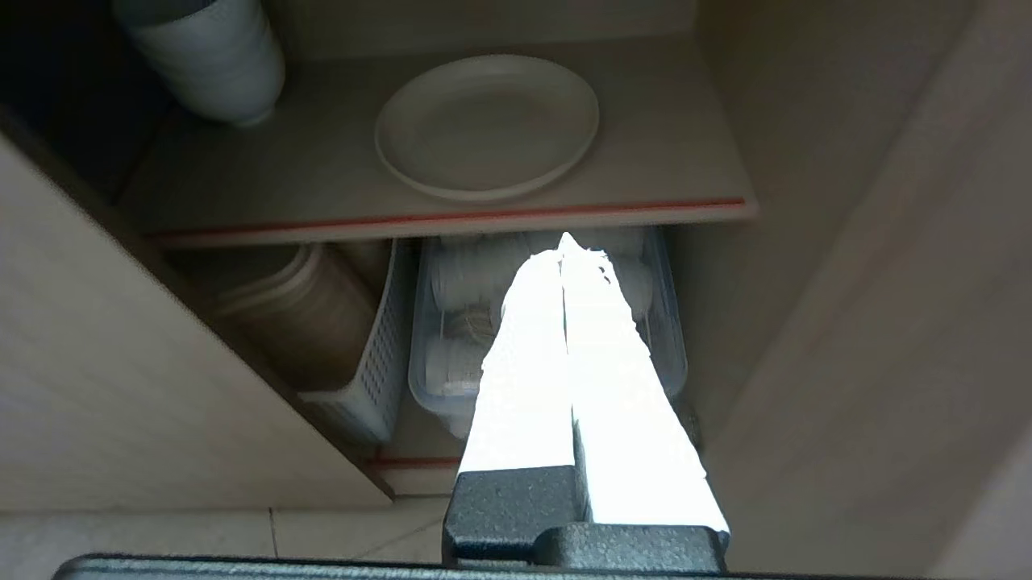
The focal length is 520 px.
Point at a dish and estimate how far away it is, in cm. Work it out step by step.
Location: (488, 125)
Edge pixels: (375, 139), (599, 117)
Apparent span = sqrt((599 - 375)^2 + (139 - 117)^2) = 225 px
True span: about 20.0 cm
Depth = focal length * true span / apparent span = 520 * 20.0 / 225 = 46.2 cm
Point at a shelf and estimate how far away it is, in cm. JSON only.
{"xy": [451, 216], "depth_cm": 42.9}
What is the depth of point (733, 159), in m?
0.440
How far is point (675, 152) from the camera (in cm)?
45.4
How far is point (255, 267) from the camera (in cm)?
52.7
